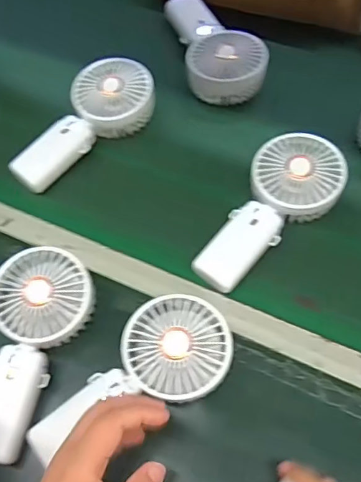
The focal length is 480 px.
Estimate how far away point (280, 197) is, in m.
0.47
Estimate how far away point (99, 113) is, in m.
0.52
